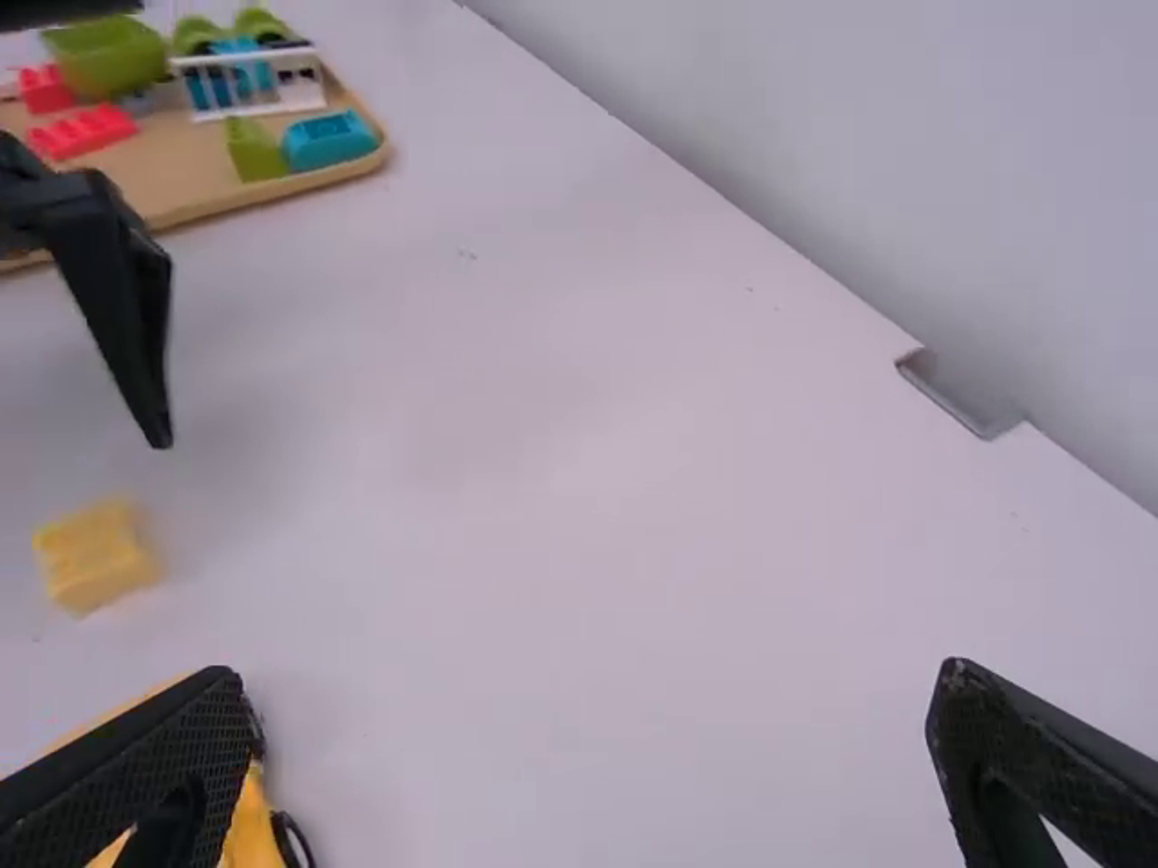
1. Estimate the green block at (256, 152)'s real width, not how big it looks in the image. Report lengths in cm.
3.1
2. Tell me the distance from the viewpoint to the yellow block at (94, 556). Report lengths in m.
0.274
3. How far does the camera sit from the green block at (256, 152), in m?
0.465
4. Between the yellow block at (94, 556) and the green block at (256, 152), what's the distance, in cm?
30.5
